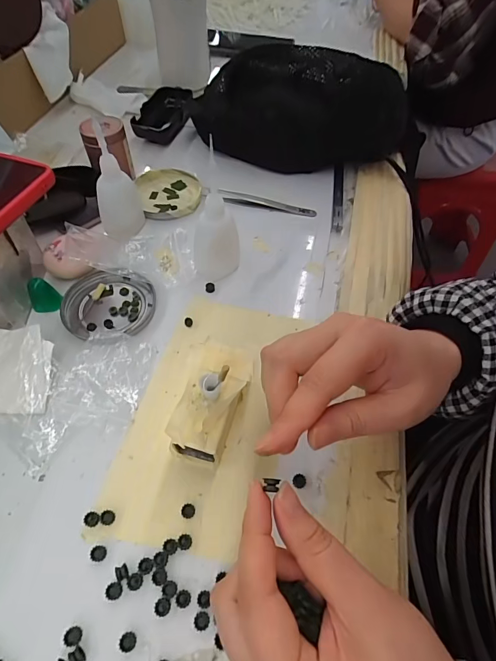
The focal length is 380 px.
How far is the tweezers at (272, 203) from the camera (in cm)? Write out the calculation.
Opposite edges: (220, 195), (316, 212)
Real span across the view: about 10.8 cm
Apparent span = sqrt((316 - 220)^2 + (212 - 195)^2) = 97 px
Distance from the camera = focal length * real span / apparent span = 380 * 10.8 / 97 = 42.3 cm
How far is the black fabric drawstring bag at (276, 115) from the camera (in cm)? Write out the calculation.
Opposite edges: (130, 124), (413, 124)
Real span across the view: about 35.6 cm
Apparent span = 413 - 130 = 283 px
Distance from the camera = focal length * real span / apparent span = 380 * 35.6 / 283 = 47.8 cm
